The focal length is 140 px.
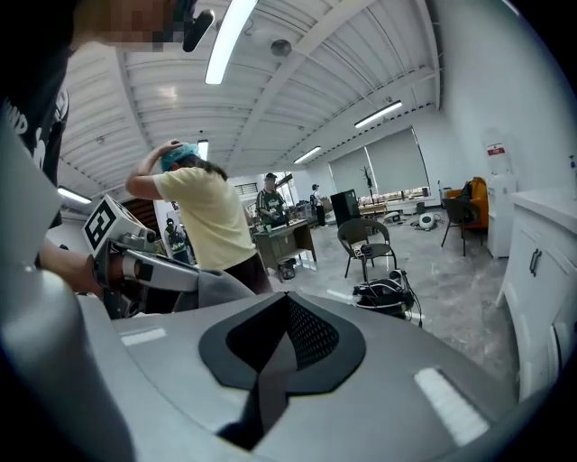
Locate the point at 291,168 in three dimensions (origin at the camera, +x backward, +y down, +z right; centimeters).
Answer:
(-454.5, -203.0, 7.5)

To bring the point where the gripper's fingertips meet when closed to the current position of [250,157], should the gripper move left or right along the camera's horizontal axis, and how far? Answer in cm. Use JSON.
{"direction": "left", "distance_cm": 119.5}

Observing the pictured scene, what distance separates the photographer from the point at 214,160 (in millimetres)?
3227

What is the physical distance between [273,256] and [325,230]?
277.8cm

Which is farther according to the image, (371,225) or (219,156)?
(219,156)

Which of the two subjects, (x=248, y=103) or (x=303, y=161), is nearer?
(x=248, y=103)

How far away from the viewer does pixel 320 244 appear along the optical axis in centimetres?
310.9

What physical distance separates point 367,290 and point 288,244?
1.520 m

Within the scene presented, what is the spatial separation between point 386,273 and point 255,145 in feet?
12.677

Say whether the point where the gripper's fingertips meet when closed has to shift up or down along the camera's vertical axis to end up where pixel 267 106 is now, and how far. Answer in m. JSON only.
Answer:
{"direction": "up", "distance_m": 1.982}

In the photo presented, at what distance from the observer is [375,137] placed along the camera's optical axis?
11.244 feet

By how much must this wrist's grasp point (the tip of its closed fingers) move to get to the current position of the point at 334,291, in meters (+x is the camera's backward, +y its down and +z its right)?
(-1.251, 0.660, 0.504)

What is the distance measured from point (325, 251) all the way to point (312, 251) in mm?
470

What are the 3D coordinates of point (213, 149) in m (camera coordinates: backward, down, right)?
(-2.726, -1.827, -1.819)

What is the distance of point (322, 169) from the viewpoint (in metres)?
4.555

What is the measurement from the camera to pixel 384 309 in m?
0.712

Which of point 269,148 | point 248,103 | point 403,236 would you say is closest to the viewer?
point 248,103

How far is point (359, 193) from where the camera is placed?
444.1 cm

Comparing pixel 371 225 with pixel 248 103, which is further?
pixel 248 103

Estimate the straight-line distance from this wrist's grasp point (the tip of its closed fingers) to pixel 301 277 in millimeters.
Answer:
1899

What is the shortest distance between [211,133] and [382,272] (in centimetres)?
366.5

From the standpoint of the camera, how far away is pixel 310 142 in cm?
362.9

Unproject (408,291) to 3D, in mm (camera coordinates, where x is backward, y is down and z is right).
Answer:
(-684, 446, 807)

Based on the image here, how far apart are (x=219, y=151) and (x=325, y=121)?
2.762 metres

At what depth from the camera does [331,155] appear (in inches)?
171.21

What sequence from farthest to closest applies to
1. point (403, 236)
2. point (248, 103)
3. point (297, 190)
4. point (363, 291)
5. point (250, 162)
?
point (297, 190) > point (250, 162) > point (403, 236) > point (248, 103) > point (363, 291)

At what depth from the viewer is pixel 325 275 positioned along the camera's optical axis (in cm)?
173.4
